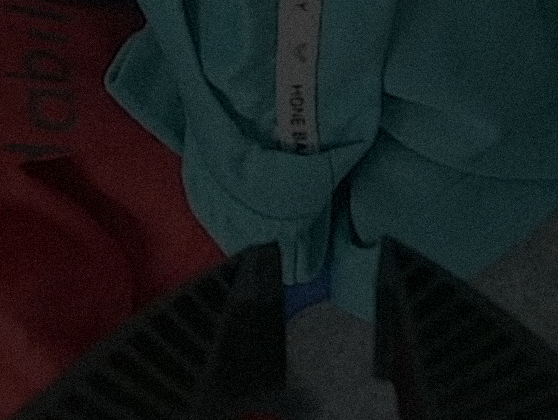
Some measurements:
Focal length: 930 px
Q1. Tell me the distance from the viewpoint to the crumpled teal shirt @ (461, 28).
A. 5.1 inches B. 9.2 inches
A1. B

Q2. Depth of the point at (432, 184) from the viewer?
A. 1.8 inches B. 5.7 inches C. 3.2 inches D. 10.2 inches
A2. D

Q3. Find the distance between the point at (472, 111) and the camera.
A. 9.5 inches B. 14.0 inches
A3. A

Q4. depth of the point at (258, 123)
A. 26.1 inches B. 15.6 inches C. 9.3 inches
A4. C

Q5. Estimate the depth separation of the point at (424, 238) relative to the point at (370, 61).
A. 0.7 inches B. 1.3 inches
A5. B

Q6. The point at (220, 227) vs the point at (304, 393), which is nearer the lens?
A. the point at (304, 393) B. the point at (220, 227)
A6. B

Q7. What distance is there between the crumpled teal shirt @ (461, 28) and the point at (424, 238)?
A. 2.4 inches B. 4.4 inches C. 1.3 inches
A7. A

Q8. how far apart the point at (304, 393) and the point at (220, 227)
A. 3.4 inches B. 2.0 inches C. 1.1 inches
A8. A

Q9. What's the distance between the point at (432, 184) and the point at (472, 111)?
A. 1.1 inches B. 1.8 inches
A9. A

